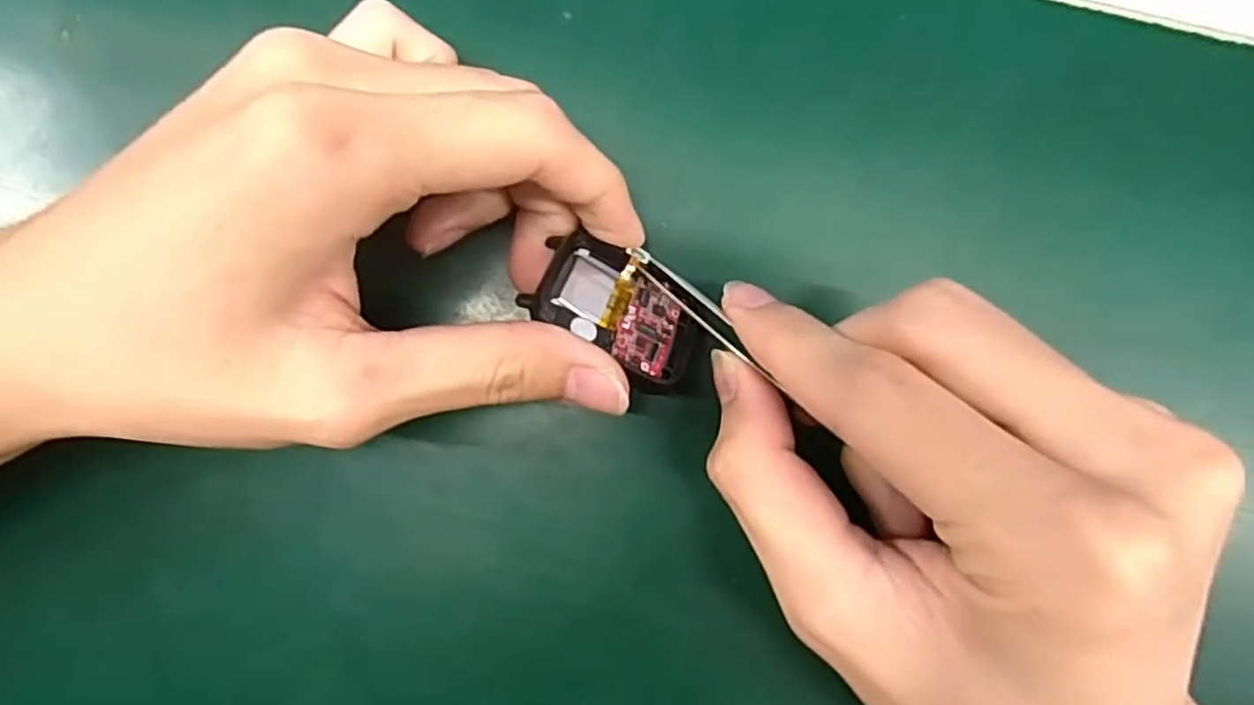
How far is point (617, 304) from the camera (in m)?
0.181
